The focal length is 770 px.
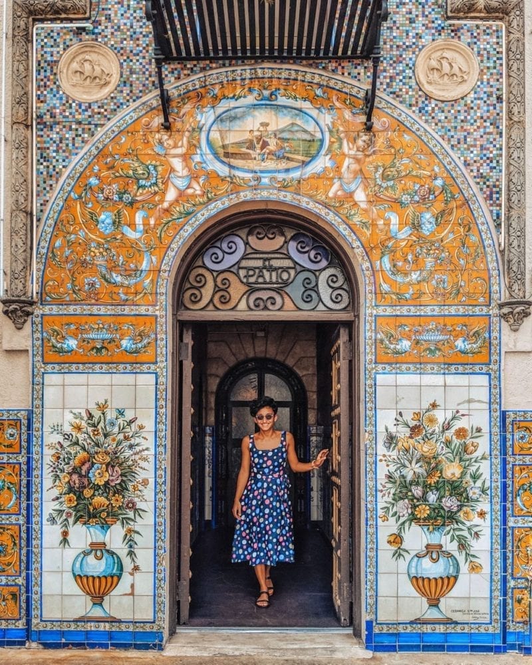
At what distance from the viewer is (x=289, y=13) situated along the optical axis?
571cm

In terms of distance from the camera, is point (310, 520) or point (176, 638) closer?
point (176, 638)

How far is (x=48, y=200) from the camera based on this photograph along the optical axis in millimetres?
6141

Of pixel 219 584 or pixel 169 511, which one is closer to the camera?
pixel 169 511

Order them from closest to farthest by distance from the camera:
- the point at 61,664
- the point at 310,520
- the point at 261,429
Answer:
1. the point at 61,664
2. the point at 261,429
3. the point at 310,520

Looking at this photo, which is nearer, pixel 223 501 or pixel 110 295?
pixel 110 295

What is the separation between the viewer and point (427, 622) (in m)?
5.91

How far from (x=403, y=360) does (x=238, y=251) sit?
1.63 m

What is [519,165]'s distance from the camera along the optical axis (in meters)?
6.05

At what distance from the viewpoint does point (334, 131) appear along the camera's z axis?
6.15 metres

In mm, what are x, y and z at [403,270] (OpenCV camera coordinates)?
(1086, -492, 6078)

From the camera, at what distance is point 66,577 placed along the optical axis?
595cm

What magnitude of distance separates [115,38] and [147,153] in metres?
0.98

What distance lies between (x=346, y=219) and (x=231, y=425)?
5.39 metres

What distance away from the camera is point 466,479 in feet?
19.6

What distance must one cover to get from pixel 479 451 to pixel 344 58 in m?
3.29

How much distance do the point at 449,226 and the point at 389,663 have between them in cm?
336

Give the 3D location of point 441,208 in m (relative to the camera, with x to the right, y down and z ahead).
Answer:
(1.40, -0.99, 6.11)

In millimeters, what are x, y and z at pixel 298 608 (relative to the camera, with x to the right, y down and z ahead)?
(285, 2437, 6793)

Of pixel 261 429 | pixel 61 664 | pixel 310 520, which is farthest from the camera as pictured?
pixel 310 520

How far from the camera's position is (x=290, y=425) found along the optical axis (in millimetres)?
10891

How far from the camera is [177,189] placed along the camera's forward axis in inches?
241

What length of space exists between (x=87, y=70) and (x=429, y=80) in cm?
275
